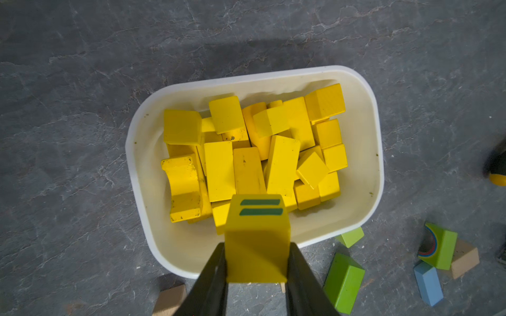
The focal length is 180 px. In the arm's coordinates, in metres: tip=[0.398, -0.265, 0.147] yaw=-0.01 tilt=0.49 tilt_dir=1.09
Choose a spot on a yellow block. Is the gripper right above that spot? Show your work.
Yellow block: pixel (257, 227)
Spot straight below the gripper: (255, 253)
Gap right in the picture: about -0.003 m
Gap up in the picture: about 0.021 m
Picture right, in the arm's axes = (cos(yaw), sin(yaw)) = (cos(-0.01), sin(-0.01)) = (1.000, -0.010)
Picture up, in the arm's axes = (-sin(yaw), cos(yaw)) = (0.010, 1.000)
Move = gap right * picture right + gap up * picture up = -0.003 * (1.000, -0.010) + 0.021 * (0.010, 1.000) = (-0.003, 0.021) m
Target = tip + move = (0.398, -0.265) + (-0.003, 0.021) = (0.395, -0.244) m
Length of the move = sqrt((-0.003)^2 + 0.021^2) = 0.021 m
Lined up (within 0.02 m)? 0.021 >= 0.02, so no
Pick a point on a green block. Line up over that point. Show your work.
Green block: pixel (345, 277)
Spot straight below the gripper: (255, 253)
Gap right in the picture: about 0.149 m
Gap up in the picture: about -0.112 m
Picture right, in the arm's axes = (cos(yaw), sin(yaw)) = (cos(-0.01), sin(-0.01)) = (1.000, -0.010)
Picture up, in the arm's axes = (-sin(yaw), cos(yaw)) = (0.010, 1.000)
Move = gap right * picture right + gap up * picture up = 0.149 * (1.000, -0.010) + (-0.112) * (0.010, 1.000) = (0.148, -0.113) m
Target = tip + move = (0.398, -0.265) + (0.148, -0.113) = (0.546, -0.378) m
Length of the move = sqrt(0.148^2 + (-0.113)^2) = 0.186 m
Already lined up (within 0.02 m)? 0.186 >= 0.02, so no
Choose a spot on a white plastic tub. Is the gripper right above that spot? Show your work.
White plastic tub: pixel (181, 244)
Spot straight below the gripper: (255, 253)
Gap right in the picture: about -0.053 m
Gap up in the picture: about -0.038 m (as if seen from straight overhead; perspective puts the point's pixel above the landing spot)
Picture right, in the arm's axes = (cos(yaw), sin(yaw)) = (cos(-0.01), sin(-0.01)) = (1.000, -0.010)
Picture up, in the arm's axes = (-sin(yaw), cos(yaw)) = (0.010, 1.000)
Move = gap right * picture right + gap up * picture up = -0.053 * (1.000, -0.010) + (-0.038) * (0.010, 1.000) = (-0.053, -0.037) m
Target = tip + move = (0.398, -0.265) + (-0.053, -0.037) = (0.345, -0.302) m
Length of the move = sqrt((-0.053)^2 + (-0.037)^2) = 0.065 m
Lined up (within 0.02 m)? 0.065 >= 0.02, so no
